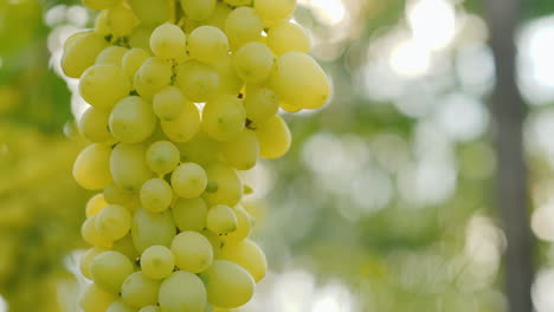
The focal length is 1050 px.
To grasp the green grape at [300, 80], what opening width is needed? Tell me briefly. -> Approximately 1.8 cm.
